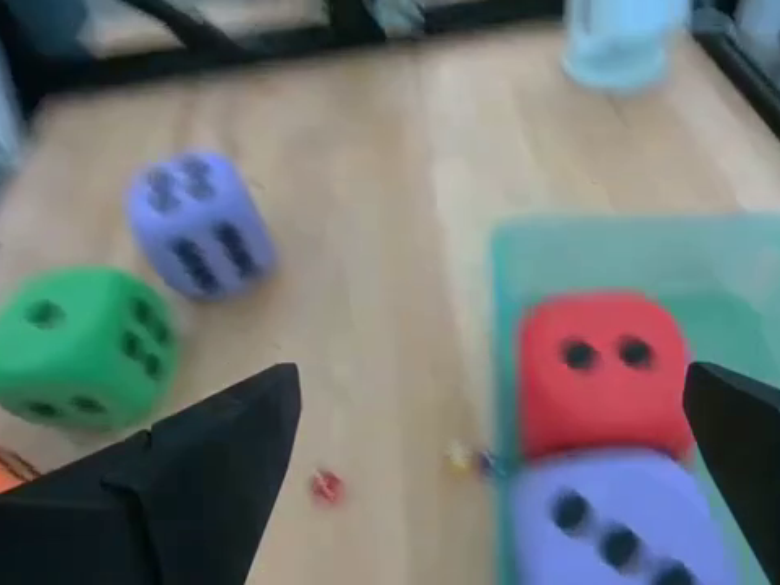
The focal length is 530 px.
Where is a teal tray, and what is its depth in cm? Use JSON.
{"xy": [732, 268], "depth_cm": 34.6}
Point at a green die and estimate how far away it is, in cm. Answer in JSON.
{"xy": [77, 343], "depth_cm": 29.2}
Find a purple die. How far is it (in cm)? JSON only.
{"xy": [197, 225], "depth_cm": 34.9}
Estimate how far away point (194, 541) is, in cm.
7.0
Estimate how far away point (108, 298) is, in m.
0.31
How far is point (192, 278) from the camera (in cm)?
37.6
